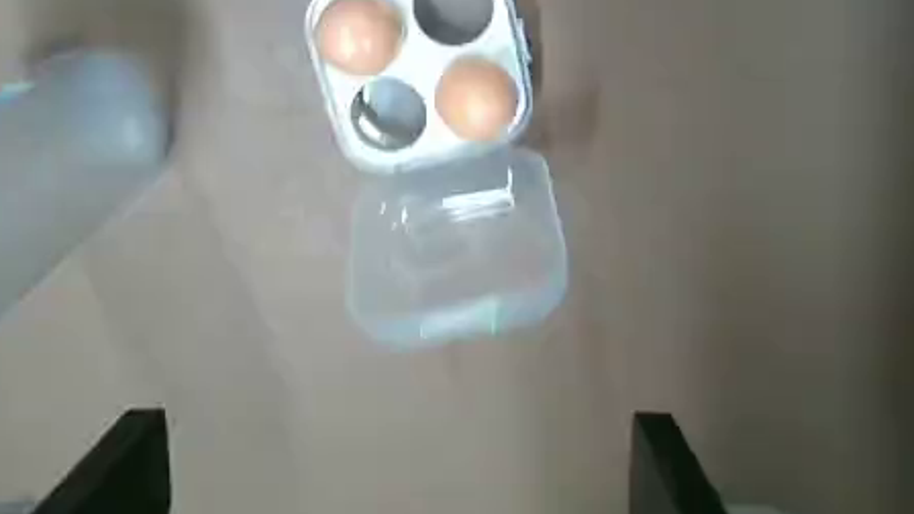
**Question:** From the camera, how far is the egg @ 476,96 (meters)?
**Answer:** 0.393 meters or so.

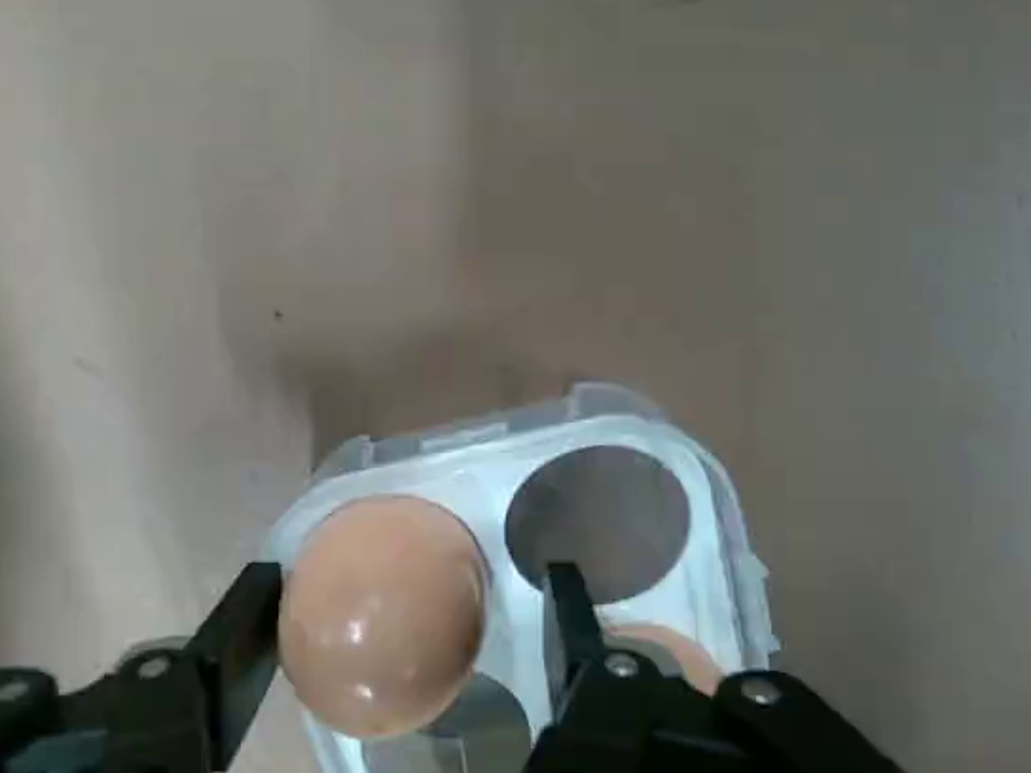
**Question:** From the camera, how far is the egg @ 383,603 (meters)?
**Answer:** 0.124 meters or so.

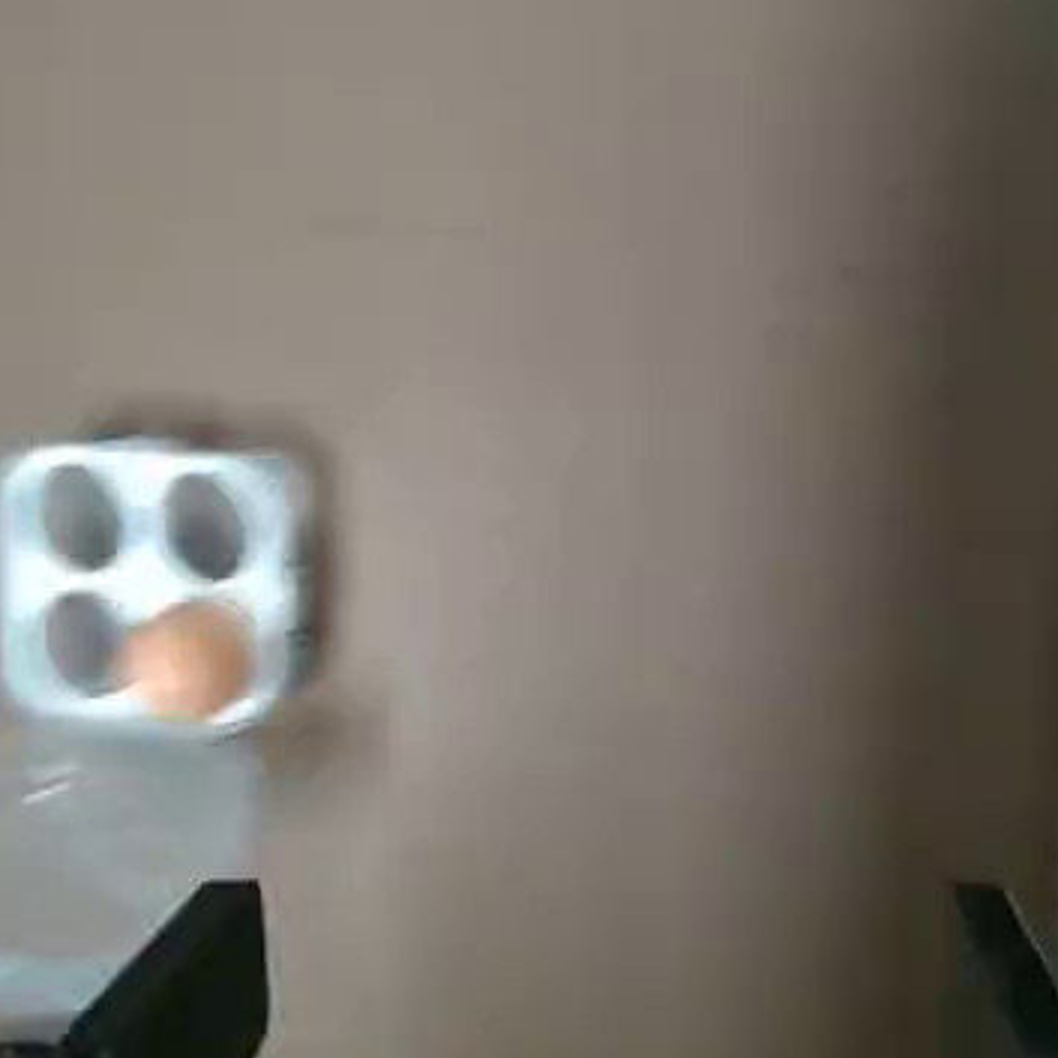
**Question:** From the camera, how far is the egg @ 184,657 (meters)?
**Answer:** 0.399 meters or so.

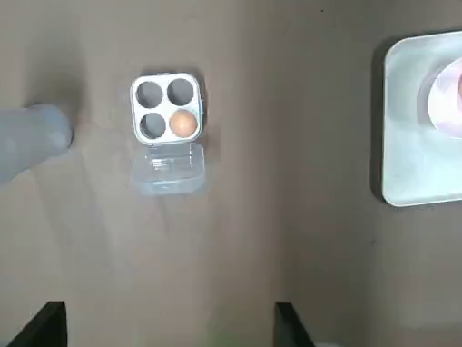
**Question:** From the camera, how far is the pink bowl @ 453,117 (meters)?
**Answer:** 0.551 meters or so.

